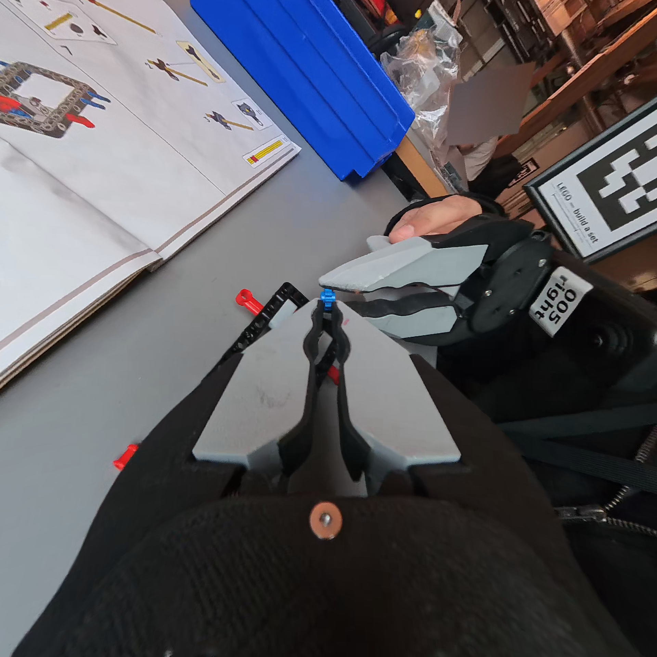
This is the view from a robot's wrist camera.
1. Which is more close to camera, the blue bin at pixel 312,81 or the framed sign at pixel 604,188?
blue bin
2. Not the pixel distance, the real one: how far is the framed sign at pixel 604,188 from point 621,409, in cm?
66.9
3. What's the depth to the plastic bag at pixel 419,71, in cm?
54.8
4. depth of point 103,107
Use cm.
17.1
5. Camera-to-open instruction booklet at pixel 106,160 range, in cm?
15.6
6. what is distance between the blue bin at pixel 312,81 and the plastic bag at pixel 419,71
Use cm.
37.0
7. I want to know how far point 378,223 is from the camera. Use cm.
41.0
